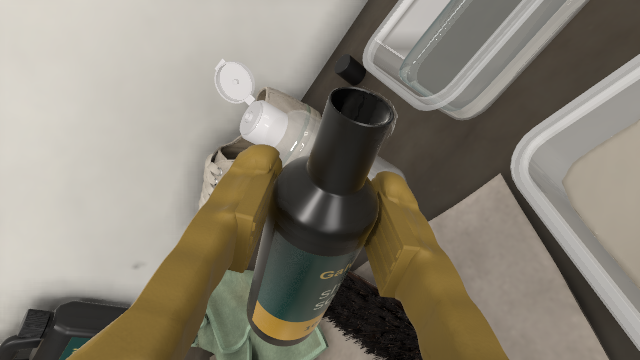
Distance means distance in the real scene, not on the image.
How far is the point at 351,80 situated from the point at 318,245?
1.082ft

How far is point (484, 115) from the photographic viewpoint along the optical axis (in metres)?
0.271

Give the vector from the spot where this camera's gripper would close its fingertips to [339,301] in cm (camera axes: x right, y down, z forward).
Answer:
(1.4, 8.6, 12.6)

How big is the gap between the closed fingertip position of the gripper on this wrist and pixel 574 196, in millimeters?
141

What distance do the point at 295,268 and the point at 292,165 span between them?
35mm

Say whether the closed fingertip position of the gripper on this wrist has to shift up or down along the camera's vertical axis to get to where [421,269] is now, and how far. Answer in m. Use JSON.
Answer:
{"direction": "down", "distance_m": 0.020}

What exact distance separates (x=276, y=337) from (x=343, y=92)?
11.5 centimetres

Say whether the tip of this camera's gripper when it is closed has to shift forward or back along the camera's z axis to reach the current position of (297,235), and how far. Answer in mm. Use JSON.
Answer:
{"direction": "back", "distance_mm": 28}

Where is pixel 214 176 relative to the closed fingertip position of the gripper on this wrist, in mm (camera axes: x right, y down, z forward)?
(-127, -9, 287)

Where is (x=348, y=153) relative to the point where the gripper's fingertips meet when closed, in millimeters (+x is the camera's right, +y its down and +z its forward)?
(8, -12, -42)

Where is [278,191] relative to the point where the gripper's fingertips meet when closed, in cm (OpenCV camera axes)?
(-1.3, -0.1, -2.5)

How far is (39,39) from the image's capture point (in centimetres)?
35.8

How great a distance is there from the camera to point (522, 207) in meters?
0.226

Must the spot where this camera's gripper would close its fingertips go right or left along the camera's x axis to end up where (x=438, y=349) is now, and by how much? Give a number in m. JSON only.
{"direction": "right", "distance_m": 0.029}

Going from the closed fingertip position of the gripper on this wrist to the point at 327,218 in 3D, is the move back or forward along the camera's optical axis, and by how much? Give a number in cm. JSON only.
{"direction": "back", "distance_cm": 3.1}

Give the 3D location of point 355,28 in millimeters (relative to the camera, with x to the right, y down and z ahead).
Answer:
(47, -200, 461)

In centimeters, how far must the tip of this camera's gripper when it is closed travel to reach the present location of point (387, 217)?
3.1

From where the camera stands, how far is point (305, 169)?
0.359 feet

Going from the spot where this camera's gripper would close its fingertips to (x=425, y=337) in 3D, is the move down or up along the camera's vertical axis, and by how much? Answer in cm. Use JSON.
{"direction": "down", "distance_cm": 3.6}

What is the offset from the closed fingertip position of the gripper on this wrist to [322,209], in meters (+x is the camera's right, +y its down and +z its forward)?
(0.001, 0.004, -0.032)
